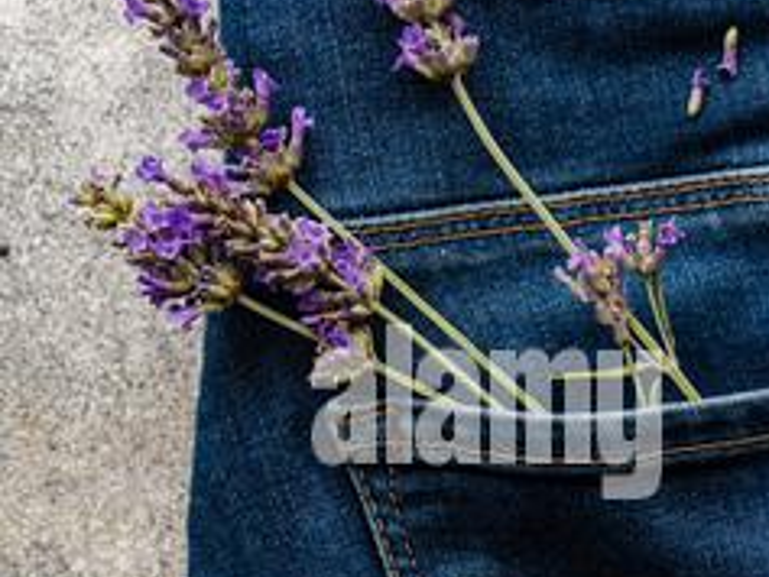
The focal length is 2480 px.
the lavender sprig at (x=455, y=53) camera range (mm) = 513
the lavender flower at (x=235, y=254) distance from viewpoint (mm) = 514
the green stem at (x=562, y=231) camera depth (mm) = 518
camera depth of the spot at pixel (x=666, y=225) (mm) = 517
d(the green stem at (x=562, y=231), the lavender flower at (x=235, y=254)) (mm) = 68
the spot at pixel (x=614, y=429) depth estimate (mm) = 501
